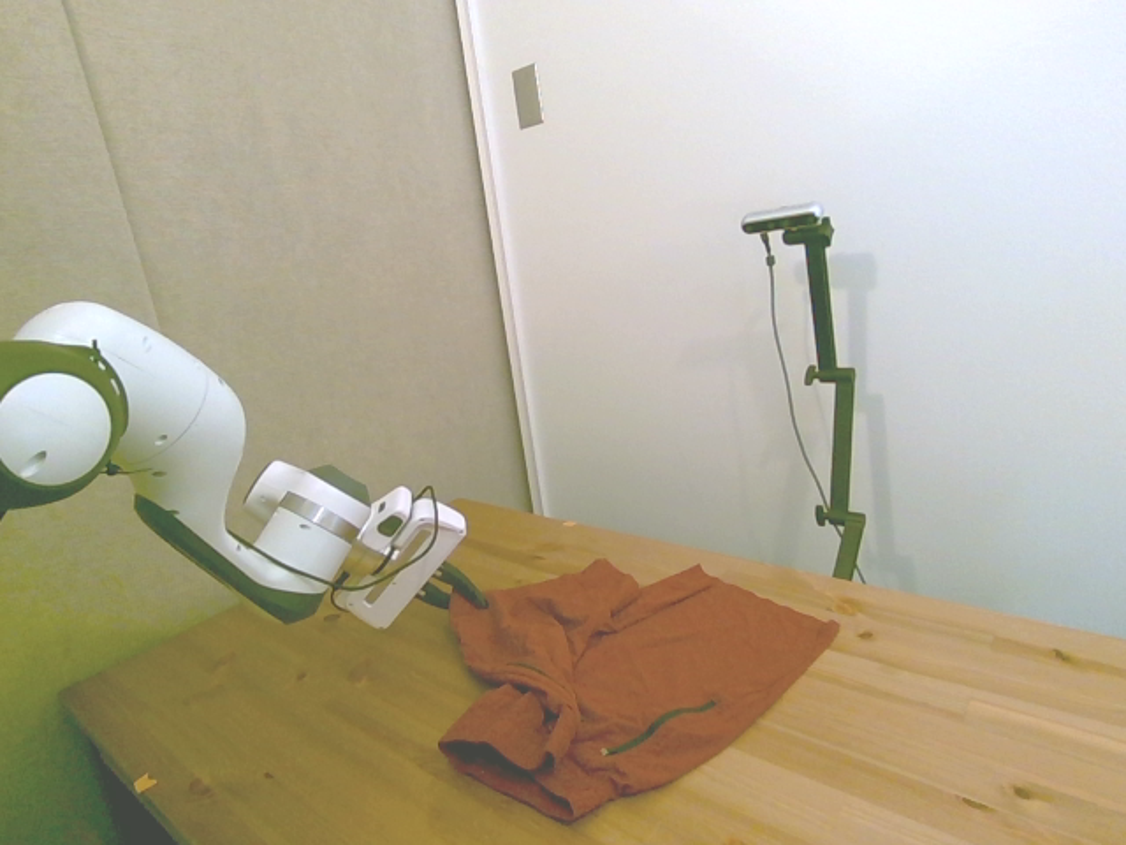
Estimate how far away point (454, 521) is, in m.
0.91
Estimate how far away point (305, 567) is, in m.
0.75
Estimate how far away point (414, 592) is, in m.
0.94
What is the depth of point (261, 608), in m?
0.73
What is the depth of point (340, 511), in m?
0.78
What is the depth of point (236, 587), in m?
0.70
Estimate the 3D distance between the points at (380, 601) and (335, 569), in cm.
17.1
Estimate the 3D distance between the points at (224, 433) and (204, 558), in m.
0.13
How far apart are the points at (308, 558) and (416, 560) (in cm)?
18.7
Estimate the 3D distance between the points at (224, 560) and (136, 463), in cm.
14.1
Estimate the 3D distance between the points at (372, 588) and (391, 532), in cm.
10.4
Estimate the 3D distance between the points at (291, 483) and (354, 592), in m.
0.20
